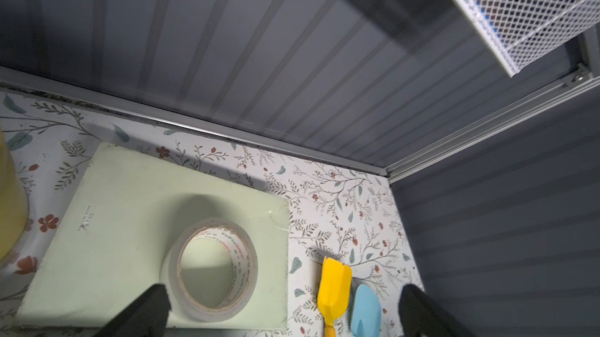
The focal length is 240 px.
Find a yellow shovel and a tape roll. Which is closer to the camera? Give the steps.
Yellow shovel: at (336, 273), depth ≈ 43.0 cm
Tape roll: at (219, 230), depth ≈ 28.6 cm
Depths: 28.6 < 43.0
Answer: tape roll
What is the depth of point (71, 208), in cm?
24.0
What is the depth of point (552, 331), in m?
0.464
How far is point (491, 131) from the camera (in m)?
0.575
